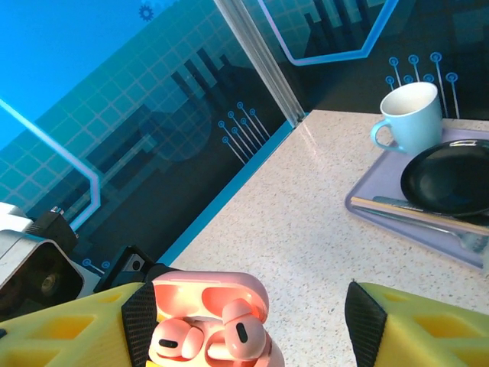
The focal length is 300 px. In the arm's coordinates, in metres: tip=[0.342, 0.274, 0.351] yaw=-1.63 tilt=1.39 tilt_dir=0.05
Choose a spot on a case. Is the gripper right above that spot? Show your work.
Case: pixel (206, 294)
Going straight down, the gripper lands: below the image
Offset right in the image ~ -0.034 m
Offset up in the image ~ 0.022 m
Image right, in the arm's axes = (cos(yaw), sin(yaw)) = (cos(-1.63), sin(-1.63)) = (-0.059, -0.998)
Image up, in the arm's axes = (-sin(yaw), cos(yaw)) = (0.998, -0.059)
Move = offset right * image right + offset up * image up = -0.034 * (-0.059, -0.998) + 0.022 * (0.998, -0.059) = (0.024, 0.033) m
New position = tip + move = (0.342, 0.274) + (0.024, 0.033) = (0.366, 0.307) m
Length of the move = sqrt(0.024**2 + 0.033**2) = 0.041 m
Lined up (within 0.02 m)? 0.041 >= 0.02, so no
